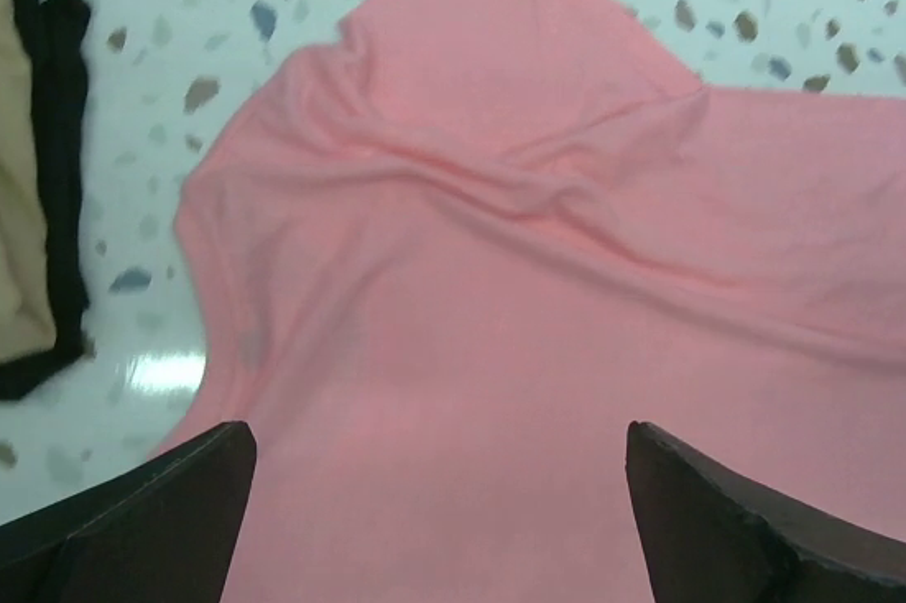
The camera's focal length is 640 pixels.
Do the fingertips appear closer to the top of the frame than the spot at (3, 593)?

Yes

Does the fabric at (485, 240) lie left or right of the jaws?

Right

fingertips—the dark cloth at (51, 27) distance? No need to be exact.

306 millimeters

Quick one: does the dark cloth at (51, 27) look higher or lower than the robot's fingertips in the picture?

Higher

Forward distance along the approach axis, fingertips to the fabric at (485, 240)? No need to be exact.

185 millimeters

